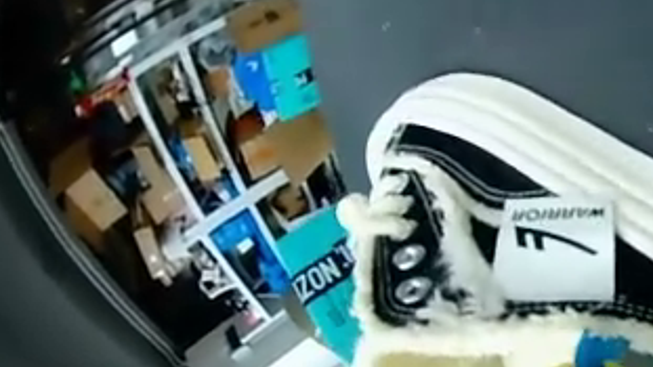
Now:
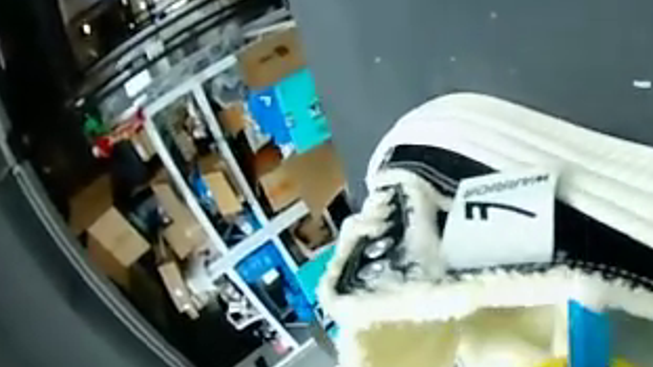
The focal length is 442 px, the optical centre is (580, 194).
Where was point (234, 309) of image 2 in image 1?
[207, 277]
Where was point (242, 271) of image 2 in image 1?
[217, 239]
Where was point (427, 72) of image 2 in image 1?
[443, 47]
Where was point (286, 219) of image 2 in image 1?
[265, 187]
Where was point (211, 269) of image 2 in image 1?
[186, 236]
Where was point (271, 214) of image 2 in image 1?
[250, 182]
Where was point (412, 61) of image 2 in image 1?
[433, 42]
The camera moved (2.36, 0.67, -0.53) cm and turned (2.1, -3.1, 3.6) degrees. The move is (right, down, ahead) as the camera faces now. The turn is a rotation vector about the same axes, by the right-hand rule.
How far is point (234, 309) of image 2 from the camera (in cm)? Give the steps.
In image 1: (207, 277)
Lens distortion: too large to triangulate
Depth by eye ≈ 247.0 cm
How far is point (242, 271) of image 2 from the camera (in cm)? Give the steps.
In image 1: (217, 239)
Lens distortion: too large to triangulate
Depth by eye ≈ 236.5 cm
